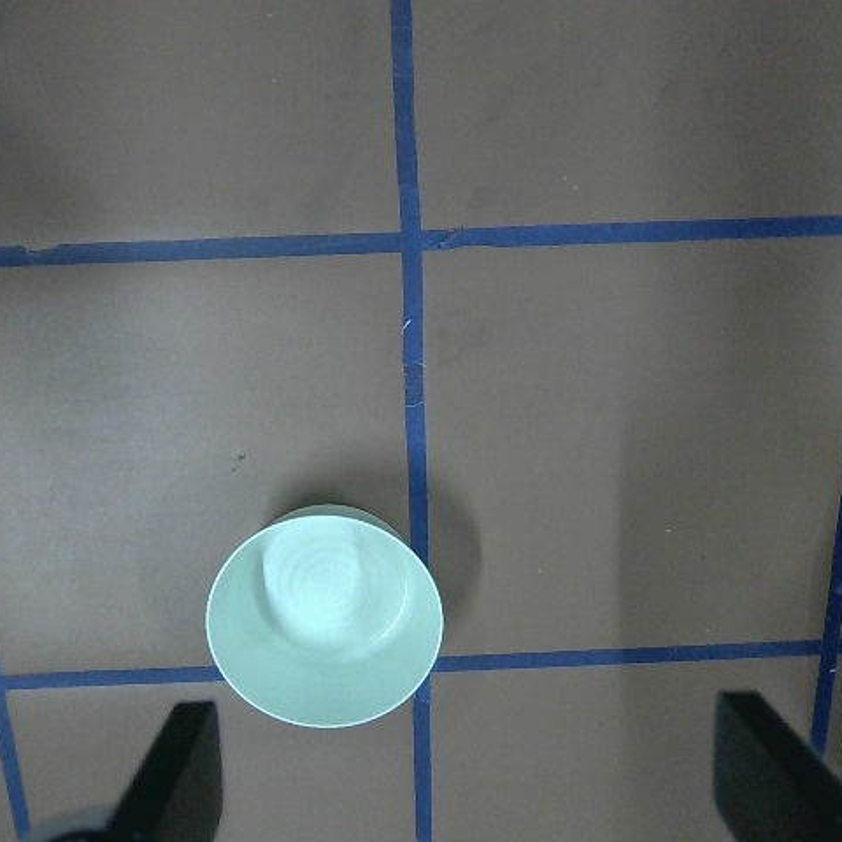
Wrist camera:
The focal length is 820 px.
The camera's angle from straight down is 16°.
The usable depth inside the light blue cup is 41 mm.
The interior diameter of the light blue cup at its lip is 113 mm.
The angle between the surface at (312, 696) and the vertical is 19°.
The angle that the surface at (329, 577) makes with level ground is 1°.
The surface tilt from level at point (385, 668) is 70°.
